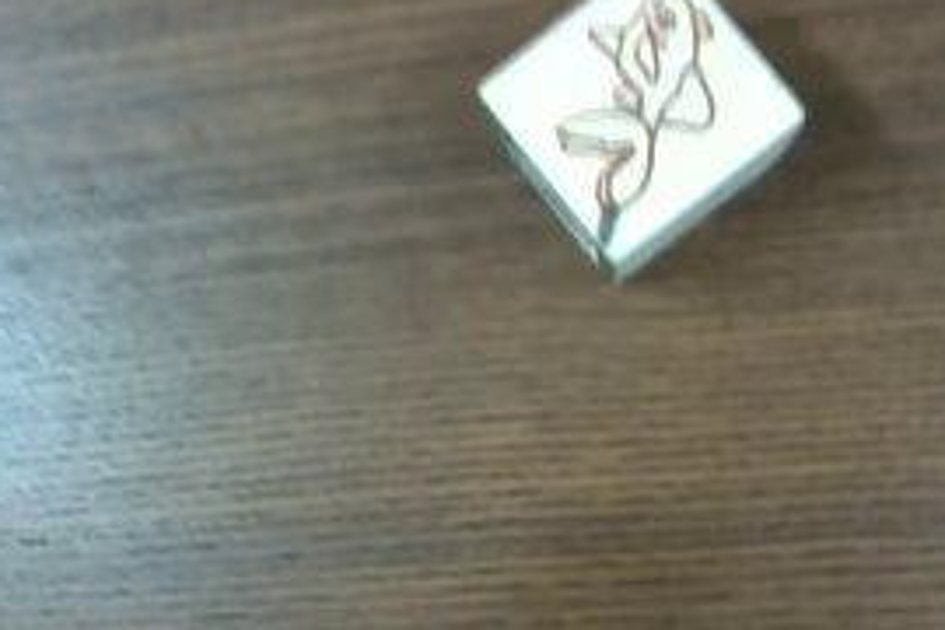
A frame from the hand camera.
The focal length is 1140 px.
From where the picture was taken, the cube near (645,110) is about 5.7 inches away.
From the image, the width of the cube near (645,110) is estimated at 1.2 inches.
